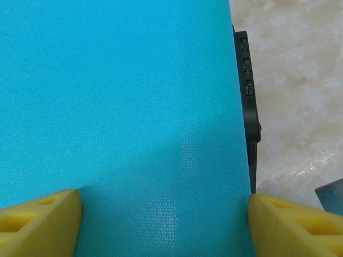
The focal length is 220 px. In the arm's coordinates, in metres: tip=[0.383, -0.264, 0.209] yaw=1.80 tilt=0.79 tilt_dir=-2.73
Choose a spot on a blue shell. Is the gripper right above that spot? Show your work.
Blue shell: at (127, 98)
Where the gripper would land: (166, 203)
Error right in the picture ~ -0.019 m
Error up in the picture ~ 0.050 m
Picture right, in the arm's axes = (cos(yaw), sin(yaw)) = (cos(1.80), sin(1.80)) = (-0.227, 0.974)
Picture up, in the arm's axes = (-sin(yaw), cos(yaw)) = (-0.974, -0.227)
Move = error right * picture right + error up * picture up = -0.019 * (-0.227, 0.974) + 0.050 * (-0.974, -0.227) = (-0.044, -0.030) m
Goal = tip + move = (0.383, -0.264) + (-0.044, -0.030) = (0.339, -0.294) m
Distance to move = sqrt((-0.044)**2 + (-0.030)**2) = 0.053 m
Lined up (within 0.02 m)? 0.053 >= 0.02, so no
